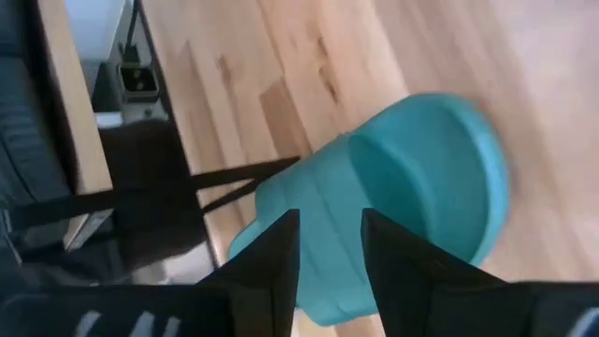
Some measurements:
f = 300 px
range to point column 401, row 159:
17.2 cm.
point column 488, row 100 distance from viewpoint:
15.3 cm.
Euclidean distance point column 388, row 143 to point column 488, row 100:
5.3 cm.
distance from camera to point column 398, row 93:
18.6 cm.
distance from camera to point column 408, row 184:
17.2 cm.
